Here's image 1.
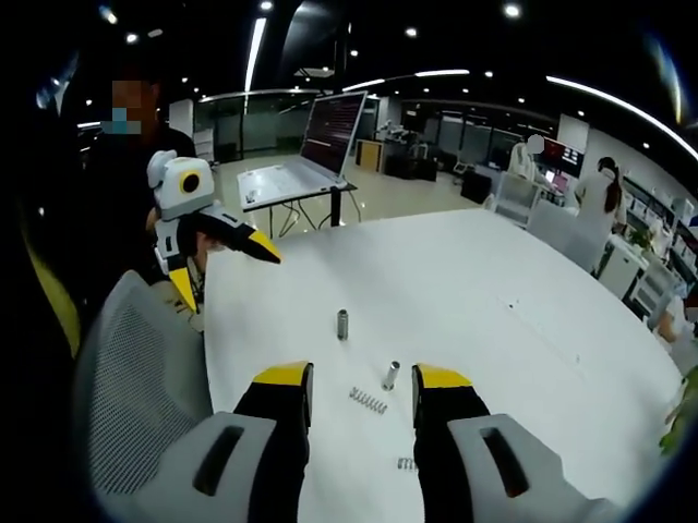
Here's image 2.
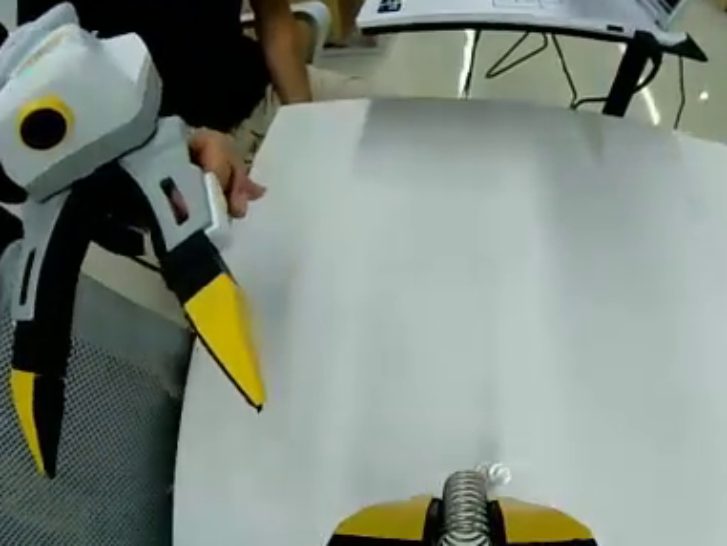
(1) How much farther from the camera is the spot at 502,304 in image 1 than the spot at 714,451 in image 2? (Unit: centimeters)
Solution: 25.6 centimetres
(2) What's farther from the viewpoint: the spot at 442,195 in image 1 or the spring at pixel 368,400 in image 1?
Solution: the spot at 442,195 in image 1
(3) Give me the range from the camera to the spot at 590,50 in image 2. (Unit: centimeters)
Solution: 177.2 centimetres
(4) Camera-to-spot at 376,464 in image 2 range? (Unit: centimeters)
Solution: 23.6 centimetres
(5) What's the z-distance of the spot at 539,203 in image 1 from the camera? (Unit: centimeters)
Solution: 94.8 centimetres
